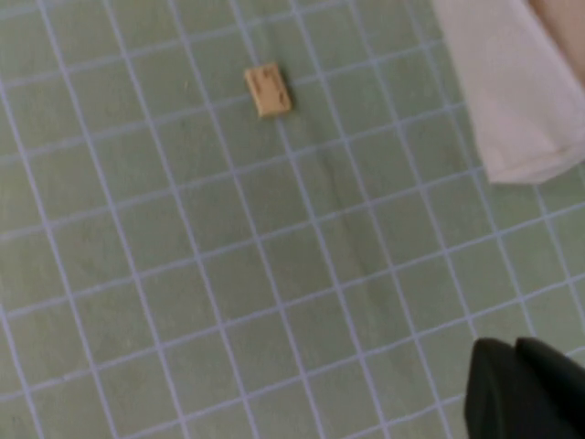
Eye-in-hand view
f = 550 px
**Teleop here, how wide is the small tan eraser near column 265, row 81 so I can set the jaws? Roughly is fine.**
about 1 inch

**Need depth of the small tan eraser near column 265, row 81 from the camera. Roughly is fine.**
about 15 inches

